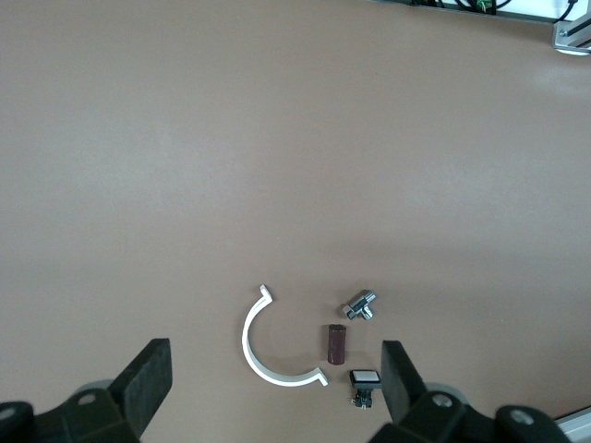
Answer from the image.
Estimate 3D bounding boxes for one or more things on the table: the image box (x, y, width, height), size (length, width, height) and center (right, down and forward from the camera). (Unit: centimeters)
dark brown cylinder: [328, 324, 18, 41], [6.3, 2.7, 2.5], [6.9, 20.6, 60.5] cm
white curved plastic handle: [242, 284, 86, 103], [19.5, 9.3, 2.3], [-3.6, 21.3, 60.1] cm

